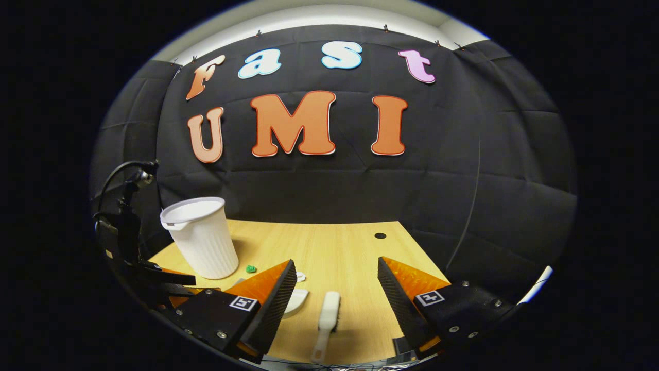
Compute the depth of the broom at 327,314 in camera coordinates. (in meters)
I'd say 0.245 m.
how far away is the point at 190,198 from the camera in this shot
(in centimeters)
64.1 cm, roughly.
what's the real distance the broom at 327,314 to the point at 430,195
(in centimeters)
I'd say 70.9 cm.
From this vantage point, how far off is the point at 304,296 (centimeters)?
It's roughly 32.7 cm from the lens.
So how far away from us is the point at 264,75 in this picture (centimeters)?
Somewhere near 46.8 cm.
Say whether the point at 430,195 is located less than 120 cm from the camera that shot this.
Yes.
